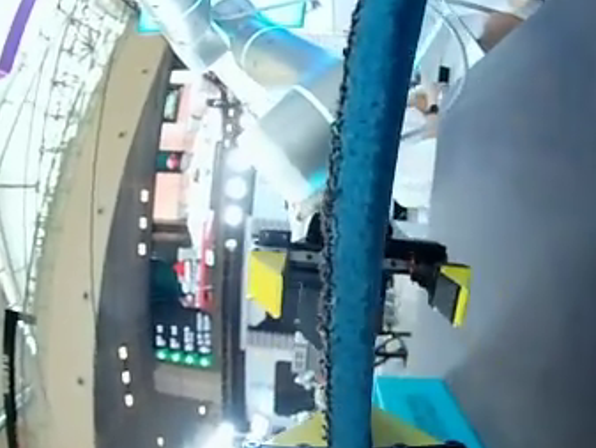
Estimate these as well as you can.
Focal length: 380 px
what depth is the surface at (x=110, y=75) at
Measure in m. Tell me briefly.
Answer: About 5.58 m from the camera.
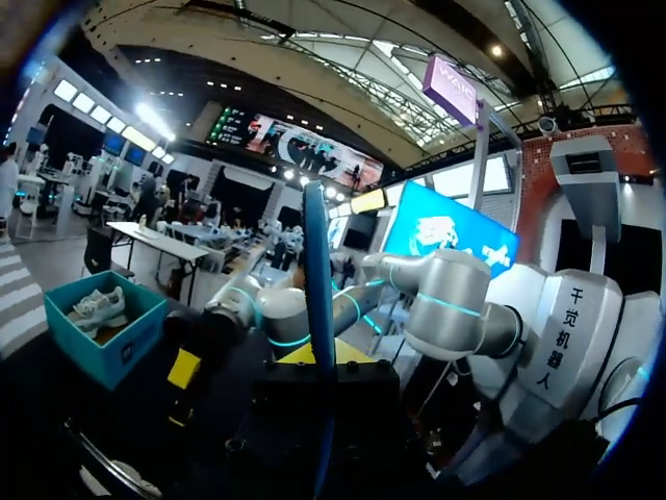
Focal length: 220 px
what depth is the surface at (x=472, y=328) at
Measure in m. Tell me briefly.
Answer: About 0.29 m from the camera.
